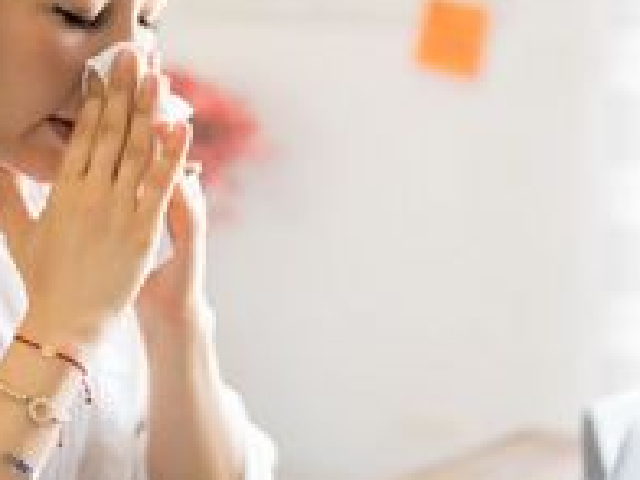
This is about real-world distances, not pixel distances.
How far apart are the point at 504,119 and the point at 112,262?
1.53 meters

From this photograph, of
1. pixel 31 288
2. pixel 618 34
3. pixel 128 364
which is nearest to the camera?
pixel 31 288

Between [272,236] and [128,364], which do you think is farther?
[272,236]

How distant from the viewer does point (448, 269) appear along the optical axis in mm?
3059

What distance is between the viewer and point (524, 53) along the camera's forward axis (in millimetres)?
2965

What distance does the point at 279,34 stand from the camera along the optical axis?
10.2 ft

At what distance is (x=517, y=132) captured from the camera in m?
2.98

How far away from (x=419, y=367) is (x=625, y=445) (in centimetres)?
194

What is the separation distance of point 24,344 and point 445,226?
5.27 feet

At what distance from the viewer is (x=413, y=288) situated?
3.09 meters

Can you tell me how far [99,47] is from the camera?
1564 millimetres

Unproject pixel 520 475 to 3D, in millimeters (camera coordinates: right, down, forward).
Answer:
(166, 195, 2041)

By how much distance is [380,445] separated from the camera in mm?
3136

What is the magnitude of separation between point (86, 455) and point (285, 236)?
1.43 m

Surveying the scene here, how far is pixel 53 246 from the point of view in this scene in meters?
1.52

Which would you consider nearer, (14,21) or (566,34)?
(14,21)

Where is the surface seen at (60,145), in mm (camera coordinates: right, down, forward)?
(-168, -62, 1587)

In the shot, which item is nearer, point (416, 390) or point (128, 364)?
point (128, 364)

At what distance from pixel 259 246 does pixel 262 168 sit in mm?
102

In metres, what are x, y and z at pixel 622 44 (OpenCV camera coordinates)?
(0.35, -0.23, 2.90)

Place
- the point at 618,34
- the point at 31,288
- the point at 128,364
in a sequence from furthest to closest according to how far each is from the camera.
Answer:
the point at 618,34
the point at 128,364
the point at 31,288

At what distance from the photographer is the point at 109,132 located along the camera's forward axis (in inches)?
60.6

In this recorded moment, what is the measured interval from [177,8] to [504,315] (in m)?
0.58
